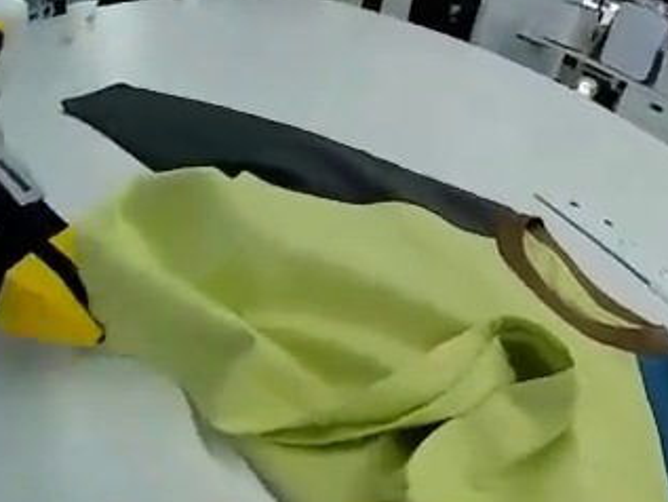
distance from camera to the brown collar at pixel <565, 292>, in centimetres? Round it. 24
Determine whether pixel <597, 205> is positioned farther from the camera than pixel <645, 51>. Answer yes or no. no
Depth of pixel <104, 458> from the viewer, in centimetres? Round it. 14
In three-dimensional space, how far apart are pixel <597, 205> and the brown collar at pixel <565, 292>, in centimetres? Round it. 18
